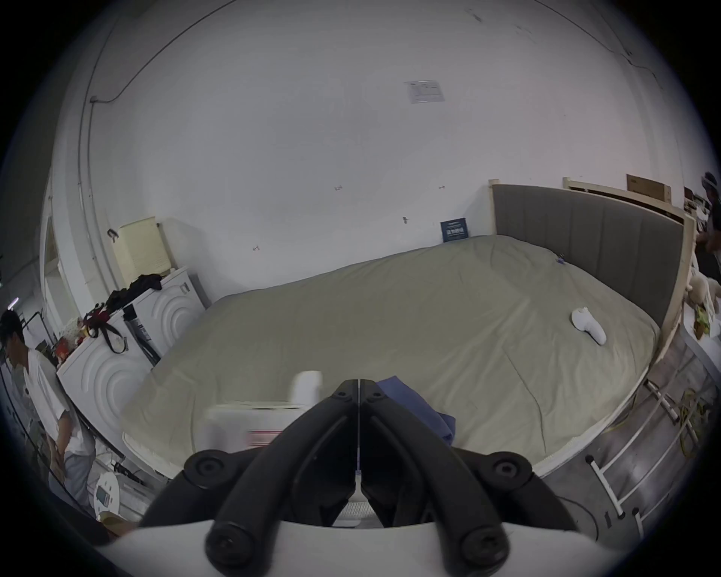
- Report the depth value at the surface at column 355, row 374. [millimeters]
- 502 mm
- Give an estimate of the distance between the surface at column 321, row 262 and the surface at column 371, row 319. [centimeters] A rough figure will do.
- 75 cm
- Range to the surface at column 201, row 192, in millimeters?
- 1117 mm
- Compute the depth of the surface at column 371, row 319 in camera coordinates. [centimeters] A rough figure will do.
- 69 cm
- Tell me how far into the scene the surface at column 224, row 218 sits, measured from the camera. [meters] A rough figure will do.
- 1.21 m
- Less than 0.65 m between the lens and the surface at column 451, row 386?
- yep
